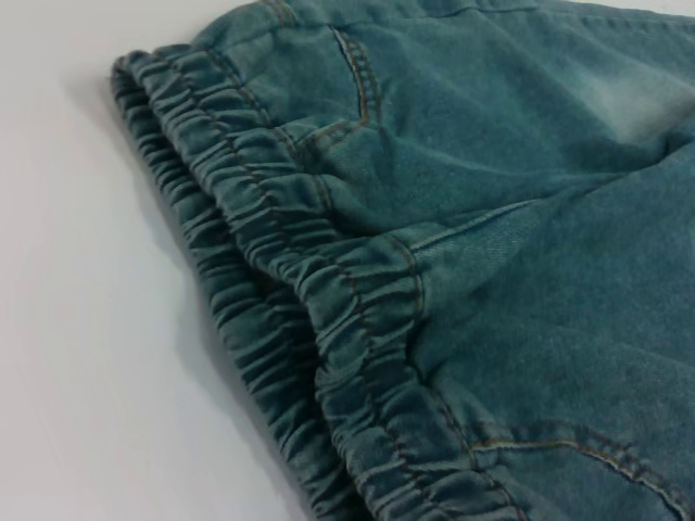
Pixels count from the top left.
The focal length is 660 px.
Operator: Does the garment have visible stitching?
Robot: Yes, it does.
Operator: Nearer to camera: the surface at (166, 462), or the surface at (509, 307)?
Robot: The surface at (166, 462).
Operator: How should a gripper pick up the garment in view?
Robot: Pinch a fold of the fabric firmly and lift slowly so it doesn't slip or snag.
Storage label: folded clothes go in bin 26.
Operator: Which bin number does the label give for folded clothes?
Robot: The label gives bin 26.
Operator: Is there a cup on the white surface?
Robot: No, there is no cup.
Operator: How far off is the surface at (285, 355) from whoever took this picture?
Robot: Approx. 23.1 cm.
